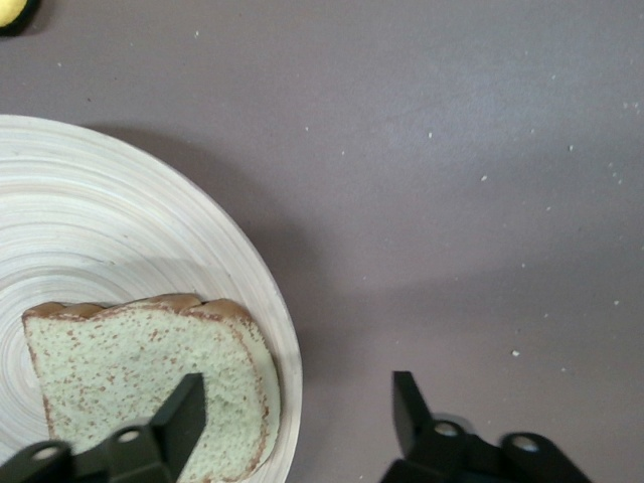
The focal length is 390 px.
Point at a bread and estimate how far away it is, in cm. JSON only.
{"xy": [131, 382], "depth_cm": 21.5}
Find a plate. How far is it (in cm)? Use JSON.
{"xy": [121, 221], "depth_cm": 21.8}
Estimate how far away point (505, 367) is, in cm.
26.0
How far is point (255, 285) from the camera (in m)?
0.209
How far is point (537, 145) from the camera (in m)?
0.240
